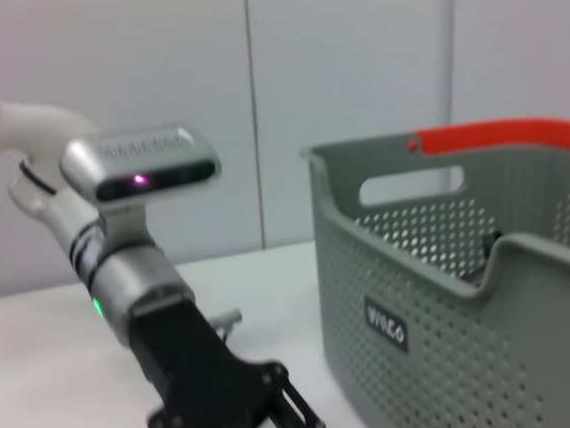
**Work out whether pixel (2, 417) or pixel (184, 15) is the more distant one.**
Pixel (184, 15)

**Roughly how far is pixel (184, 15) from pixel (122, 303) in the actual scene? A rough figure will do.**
467 mm

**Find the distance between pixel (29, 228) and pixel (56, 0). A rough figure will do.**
289 mm

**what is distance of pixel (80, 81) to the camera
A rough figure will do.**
775 mm

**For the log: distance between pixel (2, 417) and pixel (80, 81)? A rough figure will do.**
426 mm

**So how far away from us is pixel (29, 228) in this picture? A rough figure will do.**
797 mm

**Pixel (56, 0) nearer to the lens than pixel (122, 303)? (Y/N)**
N

